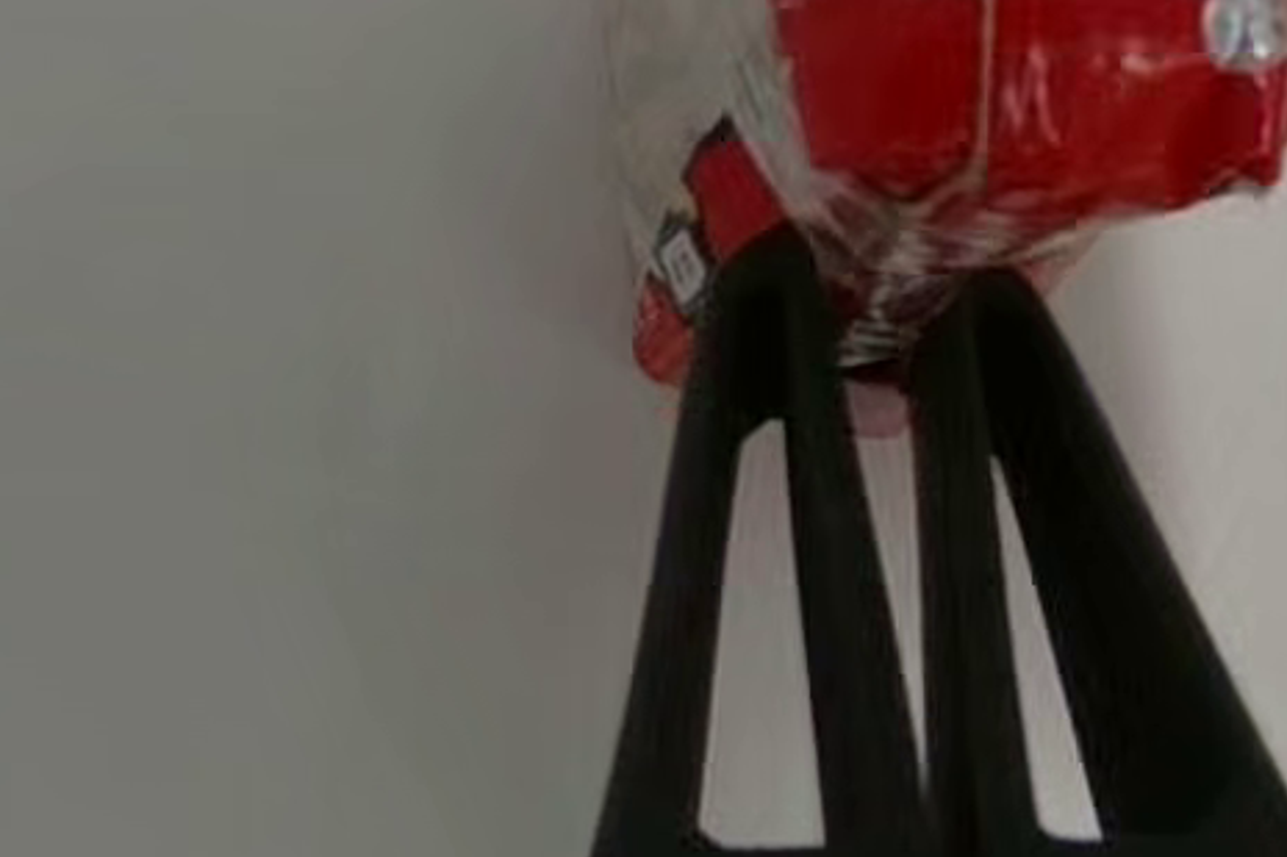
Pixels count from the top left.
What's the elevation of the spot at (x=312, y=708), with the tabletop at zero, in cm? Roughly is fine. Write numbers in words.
Zero centimetres
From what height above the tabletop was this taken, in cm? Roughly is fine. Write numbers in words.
Sixteen centimetres
